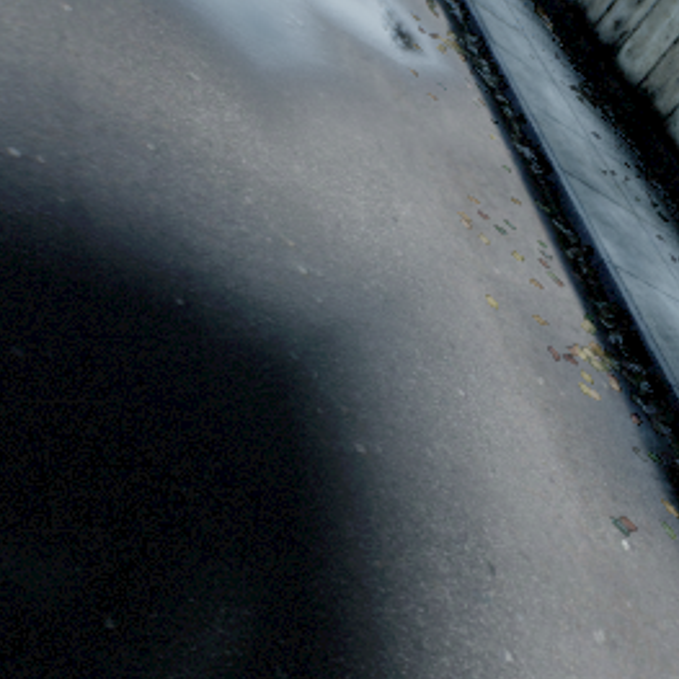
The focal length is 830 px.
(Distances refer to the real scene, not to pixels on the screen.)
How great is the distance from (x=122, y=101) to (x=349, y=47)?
411cm

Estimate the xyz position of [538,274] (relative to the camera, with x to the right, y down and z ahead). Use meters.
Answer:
(1.87, -0.58, 7.58)

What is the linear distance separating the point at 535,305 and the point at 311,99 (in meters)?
2.66

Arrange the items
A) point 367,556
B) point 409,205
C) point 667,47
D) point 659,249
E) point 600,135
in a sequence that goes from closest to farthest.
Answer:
point 367,556 < point 409,205 < point 659,249 < point 600,135 < point 667,47

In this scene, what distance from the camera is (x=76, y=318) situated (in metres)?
3.98

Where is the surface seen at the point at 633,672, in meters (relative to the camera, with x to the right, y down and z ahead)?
(1.61, 1.83, 4.23)

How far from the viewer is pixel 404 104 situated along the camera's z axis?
8822mm

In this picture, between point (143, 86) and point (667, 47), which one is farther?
point (667, 47)

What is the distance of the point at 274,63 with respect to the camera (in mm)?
7592

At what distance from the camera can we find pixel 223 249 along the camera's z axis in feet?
16.5

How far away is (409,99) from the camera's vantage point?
9.04 m

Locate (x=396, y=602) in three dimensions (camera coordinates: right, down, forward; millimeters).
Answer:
(272, 1219, 3717)

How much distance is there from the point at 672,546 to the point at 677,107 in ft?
30.8

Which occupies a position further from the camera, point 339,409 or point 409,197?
point 409,197

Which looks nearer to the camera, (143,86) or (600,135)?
(143,86)

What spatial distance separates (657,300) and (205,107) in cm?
495

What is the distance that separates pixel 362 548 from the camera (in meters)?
3.86

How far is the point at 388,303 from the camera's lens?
18.6 ft

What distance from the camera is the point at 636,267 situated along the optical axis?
8806 mm

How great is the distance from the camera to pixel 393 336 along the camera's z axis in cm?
538

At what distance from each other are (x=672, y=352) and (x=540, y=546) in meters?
3.72

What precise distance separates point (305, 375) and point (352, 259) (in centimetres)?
147

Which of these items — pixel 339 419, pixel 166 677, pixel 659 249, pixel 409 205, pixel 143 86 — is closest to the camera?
pixel 166 677
